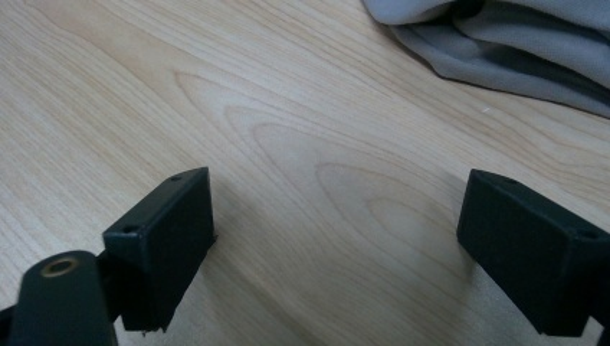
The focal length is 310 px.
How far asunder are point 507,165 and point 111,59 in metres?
0.17

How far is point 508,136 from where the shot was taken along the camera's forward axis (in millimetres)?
121

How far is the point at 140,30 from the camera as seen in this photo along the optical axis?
151 millimetres

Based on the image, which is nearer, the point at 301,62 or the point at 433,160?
the point at 433,160

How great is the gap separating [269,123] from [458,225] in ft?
0.26

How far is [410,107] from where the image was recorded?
0.419 feet

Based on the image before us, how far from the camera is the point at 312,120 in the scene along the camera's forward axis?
12.5 centimetres

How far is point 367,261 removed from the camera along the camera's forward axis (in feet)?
0.33

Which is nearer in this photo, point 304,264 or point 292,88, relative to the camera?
point 304,264

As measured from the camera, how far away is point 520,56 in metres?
0.12

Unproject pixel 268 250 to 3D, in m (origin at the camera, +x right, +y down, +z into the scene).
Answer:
(-0.012, 0.025, 0.103)

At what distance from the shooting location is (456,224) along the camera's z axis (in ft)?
0.35

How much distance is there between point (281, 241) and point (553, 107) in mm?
123

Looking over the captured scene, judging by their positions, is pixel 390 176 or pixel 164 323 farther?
pixel 390 176

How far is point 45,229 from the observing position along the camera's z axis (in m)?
0.11

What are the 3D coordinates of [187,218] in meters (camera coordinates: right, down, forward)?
(-0.029, 0.011, 0.078)

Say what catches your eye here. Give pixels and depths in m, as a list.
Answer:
- grey cloth (505,43): 0.112 m

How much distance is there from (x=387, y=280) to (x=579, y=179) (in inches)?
3.20
